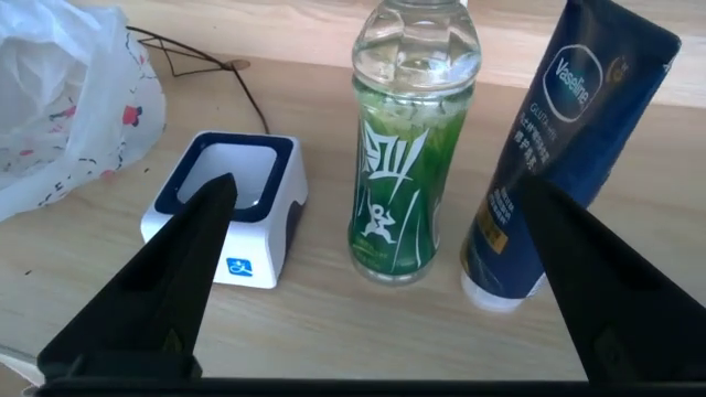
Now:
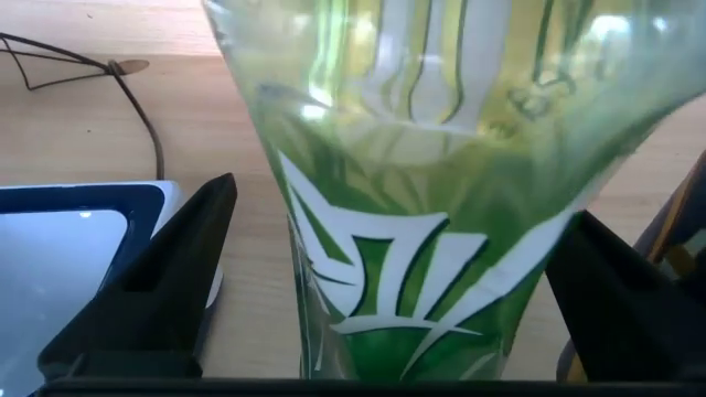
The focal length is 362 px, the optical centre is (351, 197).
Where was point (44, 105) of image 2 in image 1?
[186, 88]
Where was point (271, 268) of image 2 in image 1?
[334, 196]
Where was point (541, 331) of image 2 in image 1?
hidden
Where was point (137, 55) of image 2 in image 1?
[242, 56]
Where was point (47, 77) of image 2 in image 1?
[185, 69]
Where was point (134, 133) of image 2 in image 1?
[246, 112]
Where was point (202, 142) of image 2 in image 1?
[291, 122]
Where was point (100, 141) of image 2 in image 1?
[226, 115]
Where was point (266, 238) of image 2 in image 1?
[331, 181]
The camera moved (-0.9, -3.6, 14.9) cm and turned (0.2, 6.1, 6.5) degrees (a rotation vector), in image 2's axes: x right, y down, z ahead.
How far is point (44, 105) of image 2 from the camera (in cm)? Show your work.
In image 1: (186, 88)
Lens distortion: small
Without the rotation = (186, 88) rotated by (-0.2, -6.1, -6.5) degrees = (125, 106)
Disparity in x = 125 - 44 = 81 px
Pixels from centre = 125 - 351 = -226 px
Depth = (focal length · move right - pixels from centre · move ahead) / disparity = (362 · (-0.9) - (-226) · 14.9) / 81 = (-325.8 - (-3367.4)) / 81 = 3041.6 / 81 = 37.6 cm
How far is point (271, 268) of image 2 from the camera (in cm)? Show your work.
In image 1: (334, 196)
Lens distortion: small
Without the rotation = (334, 196) rotated by (-0.2, -6.1, -6.5) degrees = (295, 201)
Disparity in y = 201 - 268 = -67 px
Pixels from centre = 201 - 197 = 4 px
Depth = (focal length · move down - pixels from centre · move ahead) / disparity = (362 · (-3.6) - 4 · 14.9) / (-67) = (-1303.2 - 59.6) / (-67) = -1362.8 / (-67) = 20.3 cm
